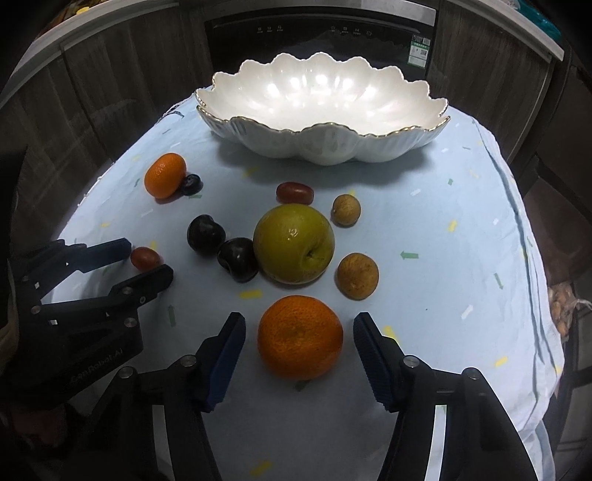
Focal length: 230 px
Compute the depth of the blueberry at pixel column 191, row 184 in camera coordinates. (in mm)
188 millimetres
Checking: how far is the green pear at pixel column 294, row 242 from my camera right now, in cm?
11.6 centimetres
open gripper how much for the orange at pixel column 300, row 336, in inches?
1.6 inches
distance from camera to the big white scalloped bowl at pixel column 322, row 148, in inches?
5.8 inches
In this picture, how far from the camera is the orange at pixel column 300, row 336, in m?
0.094 metres
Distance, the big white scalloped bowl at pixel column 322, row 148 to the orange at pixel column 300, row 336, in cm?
12.4 centimetres
